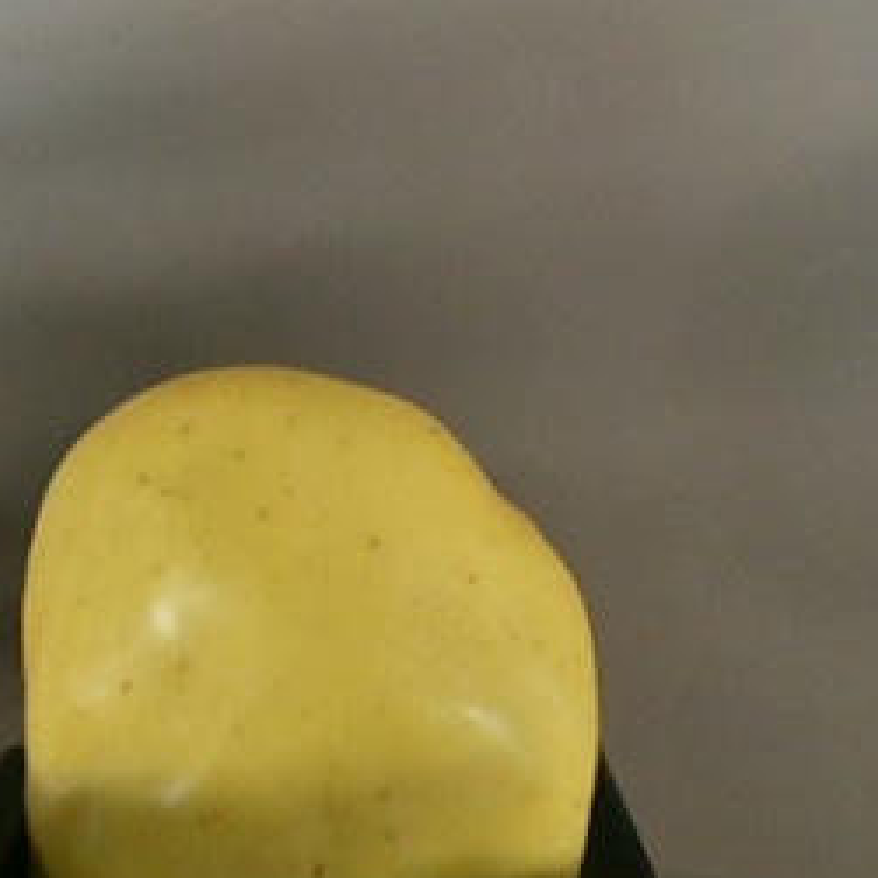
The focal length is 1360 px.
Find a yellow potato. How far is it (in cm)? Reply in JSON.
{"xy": [309, 655], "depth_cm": 11.1}
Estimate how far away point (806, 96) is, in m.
0.240
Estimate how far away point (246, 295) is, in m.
0.269
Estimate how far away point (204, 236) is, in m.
0.267
